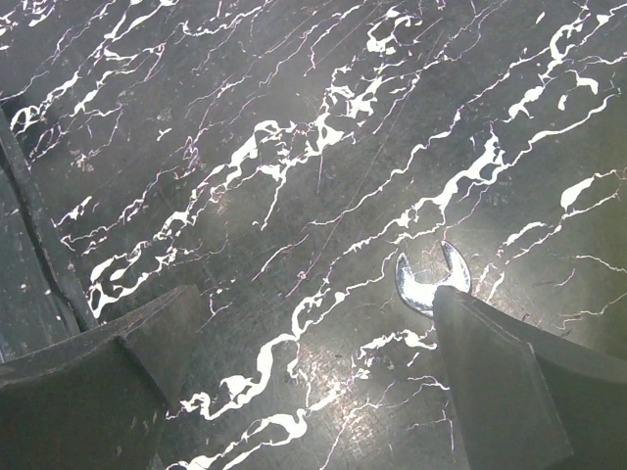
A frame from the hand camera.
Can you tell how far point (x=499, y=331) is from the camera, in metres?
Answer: 0.097
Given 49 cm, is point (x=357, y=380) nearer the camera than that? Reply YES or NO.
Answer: YES
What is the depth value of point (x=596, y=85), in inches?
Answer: 11.0
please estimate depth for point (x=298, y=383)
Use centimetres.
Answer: 28.9
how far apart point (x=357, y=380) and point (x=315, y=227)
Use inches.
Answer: 4.3
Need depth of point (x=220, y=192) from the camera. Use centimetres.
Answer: 34.3
